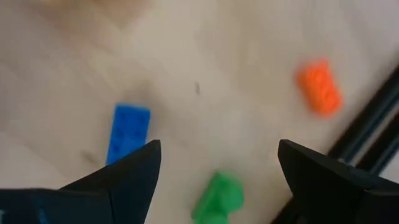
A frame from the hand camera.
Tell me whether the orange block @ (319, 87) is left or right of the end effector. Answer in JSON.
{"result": "right"}
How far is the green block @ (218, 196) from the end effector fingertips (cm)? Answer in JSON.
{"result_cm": 13.0}
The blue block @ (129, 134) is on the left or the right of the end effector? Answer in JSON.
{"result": "left"}
